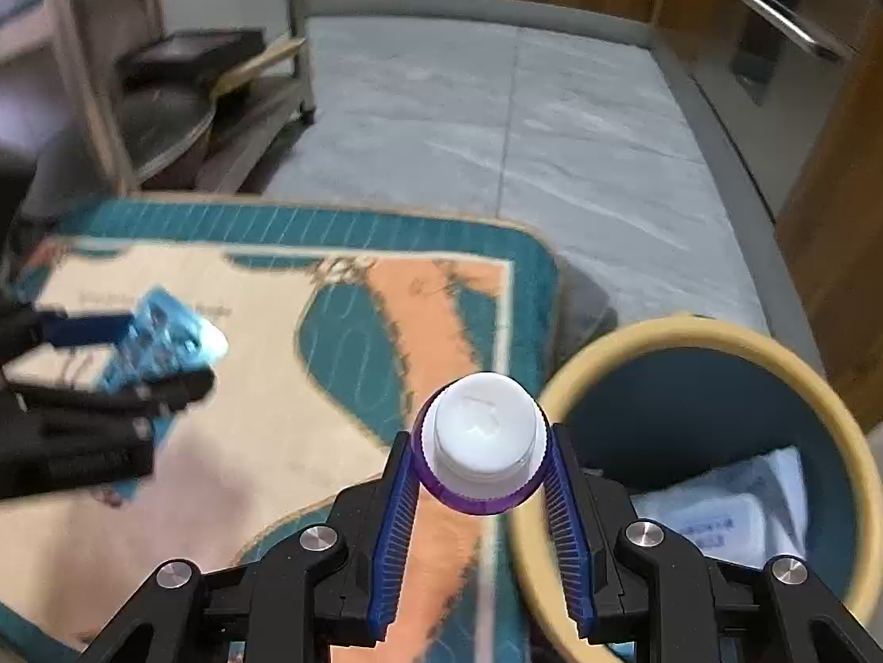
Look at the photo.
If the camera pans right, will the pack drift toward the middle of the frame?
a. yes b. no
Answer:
b.
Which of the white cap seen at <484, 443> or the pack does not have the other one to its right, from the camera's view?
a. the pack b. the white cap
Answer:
b.
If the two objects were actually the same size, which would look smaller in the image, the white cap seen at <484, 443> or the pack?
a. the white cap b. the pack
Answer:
b.
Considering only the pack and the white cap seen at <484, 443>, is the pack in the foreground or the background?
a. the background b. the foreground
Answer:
a.
